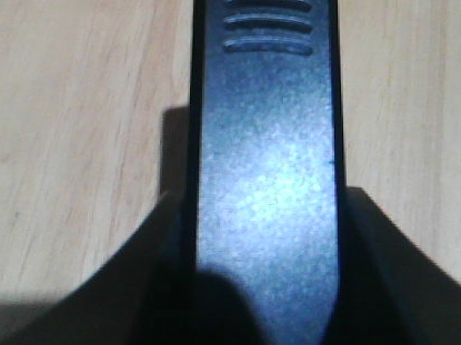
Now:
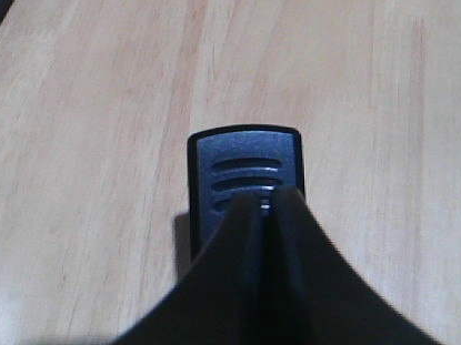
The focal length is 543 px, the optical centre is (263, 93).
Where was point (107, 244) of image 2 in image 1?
[70, 178]
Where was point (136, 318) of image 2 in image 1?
[103, 265]
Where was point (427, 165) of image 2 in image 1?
[449, 104]
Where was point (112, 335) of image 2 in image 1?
[73, 284]
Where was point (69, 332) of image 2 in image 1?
[20, 278]
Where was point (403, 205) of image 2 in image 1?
[422, 148]
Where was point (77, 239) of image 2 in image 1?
[34, 170]
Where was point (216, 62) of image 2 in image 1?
out of view
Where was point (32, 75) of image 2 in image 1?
out of view
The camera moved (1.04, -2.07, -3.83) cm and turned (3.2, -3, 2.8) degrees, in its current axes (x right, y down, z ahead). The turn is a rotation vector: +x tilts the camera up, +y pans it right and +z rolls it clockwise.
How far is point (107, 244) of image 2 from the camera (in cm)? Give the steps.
Same point in image 1: (70, 178)
Lens distortion: small
With the camera's turn undone = (70, 178) rotated by (-3.2, 3, -2.8) degrees = (105, 216)
Disparity in y = 216 - 244 = -28 px
Pixels from centre = 216 - 93 = 123 px
Depth = (focal length * move down - pixels from centre * move ahead) / disparity = (543 * (-2.07) - 123 * (-3.83)) / (-28) = (-1124.01 - (-471.09)) / (-28) = -652.92 / (-28) = 23.3 cm
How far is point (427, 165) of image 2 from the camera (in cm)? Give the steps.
Same point in image 1: (449, 104)
Lens distortion: small
With the camera's turn undone = (449, 104) rotated by (-3.2, 3, -2.8) degrees = (483, 125)
Disparity in x = 483 - 427 = 56 px
Pixels from centre = 483 - 263 = 220 px
Depth = (focal length * move right - pixels from centre * move ahead) / disparity = (543 * 1.04 - 220 * (-3.83)) / 56 = (564.72 - (-842.6)) / 56 = 1407.32 / 56 = 25.1 cm
